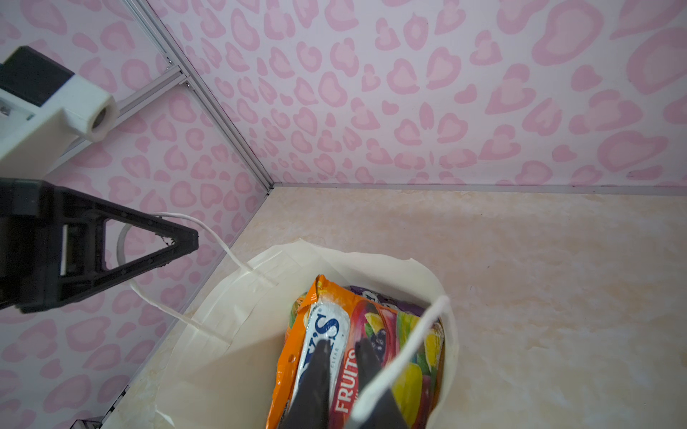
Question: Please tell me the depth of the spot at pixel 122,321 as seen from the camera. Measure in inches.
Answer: approx. 23.7in

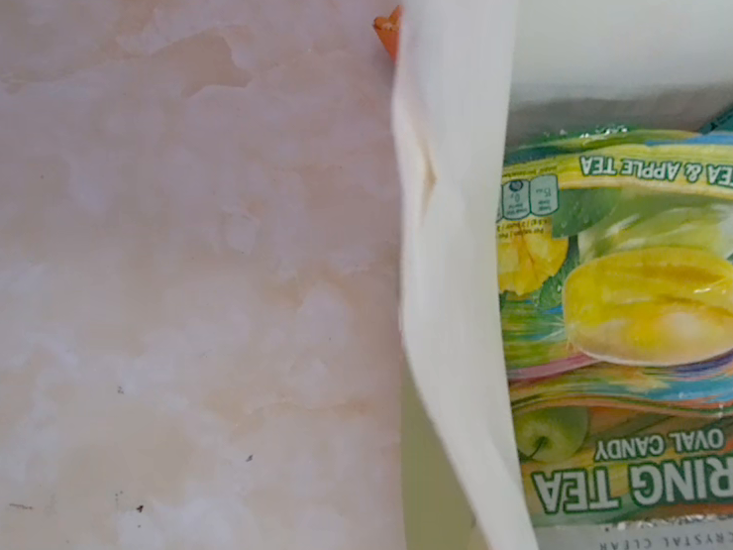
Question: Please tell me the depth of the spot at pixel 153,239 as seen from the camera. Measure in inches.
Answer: approx. 13.2in

